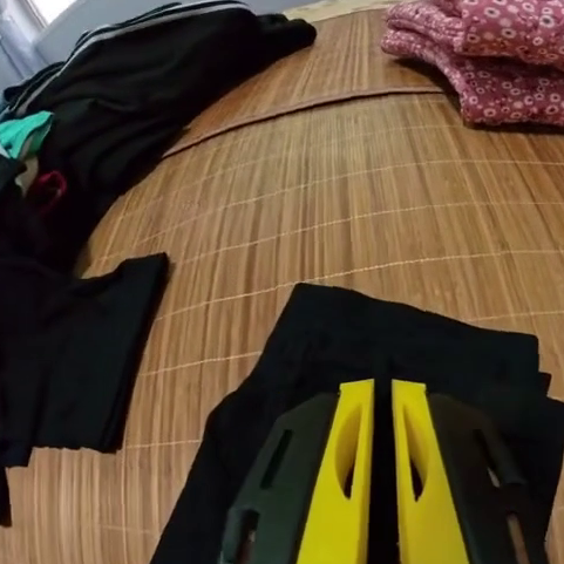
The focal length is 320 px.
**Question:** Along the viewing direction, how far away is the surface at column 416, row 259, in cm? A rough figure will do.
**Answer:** 27

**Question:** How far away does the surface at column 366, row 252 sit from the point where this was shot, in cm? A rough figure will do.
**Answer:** 29

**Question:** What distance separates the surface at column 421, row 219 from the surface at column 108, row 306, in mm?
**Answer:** 355

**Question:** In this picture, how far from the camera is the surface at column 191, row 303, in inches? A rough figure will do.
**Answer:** 14

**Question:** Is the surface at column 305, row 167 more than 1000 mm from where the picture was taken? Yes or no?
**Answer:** No

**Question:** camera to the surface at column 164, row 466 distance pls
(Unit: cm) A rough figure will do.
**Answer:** 26

